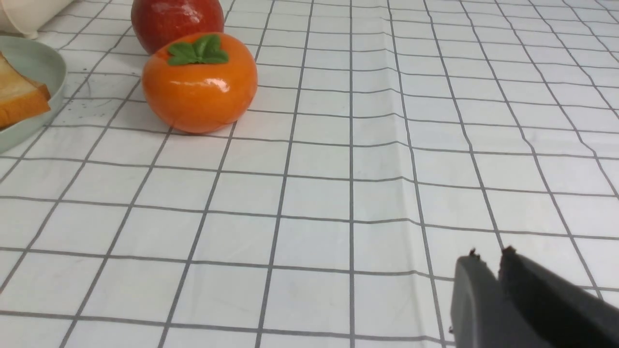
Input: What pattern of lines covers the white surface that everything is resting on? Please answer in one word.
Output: Grid
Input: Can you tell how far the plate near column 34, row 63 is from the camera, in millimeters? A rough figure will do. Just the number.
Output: 400
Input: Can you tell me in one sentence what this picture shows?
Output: A round orange fruit with green leaves on top sits beside a red fruit and a green plate holding a piece of bread, with a dark gripper tip at the lower right.
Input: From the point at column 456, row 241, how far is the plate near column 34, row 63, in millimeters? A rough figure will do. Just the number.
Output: 395
